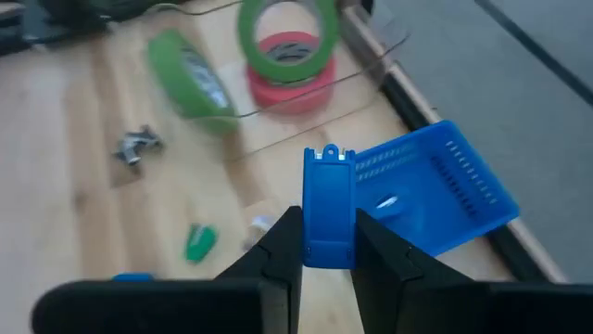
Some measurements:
[INFO] range to the small blue plastic stapler near (329, 209): 3.8 inches
[INFO] deeper object, the upright green tape roll near (190, 74) vs the blue perforated plastic basket near (445, 186): the blue perforated plastic basket
[INFO] the surface at (101, 177) depth estimate: 14.1 inches
[INFO] Euclidean distance the upright green tape roll near (190, 74) to the surface at (190, 64): 1.0 inches
[INFO] lens-to-surface at (69, 96) distance: 16.3 inches
[INFO] front-most of the surface at (375, 302), the surface at (235, 83): the surface at (375, 302)
